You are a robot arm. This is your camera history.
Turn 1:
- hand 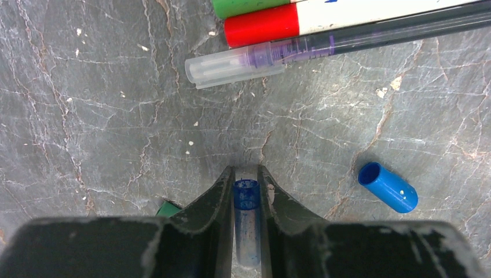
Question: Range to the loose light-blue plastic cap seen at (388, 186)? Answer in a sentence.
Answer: The estimated depth of the loose light-blue plastic cap seen at (388, 186) from the camera is 130 mm.

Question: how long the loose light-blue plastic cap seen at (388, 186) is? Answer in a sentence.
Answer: Measured along its longest side, the loose light-blue plastic cap seen at (388, 186) is about 34 mm.

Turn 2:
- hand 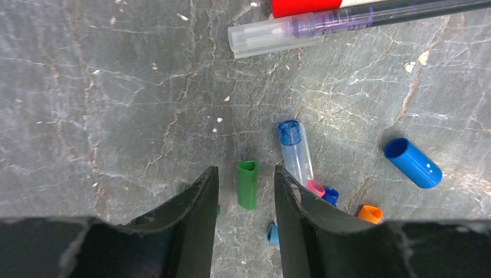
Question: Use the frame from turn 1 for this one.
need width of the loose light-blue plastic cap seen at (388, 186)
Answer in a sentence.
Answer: The breadth of the loose light-blue plastic cap seen at (388, 186) is about 16 mm.

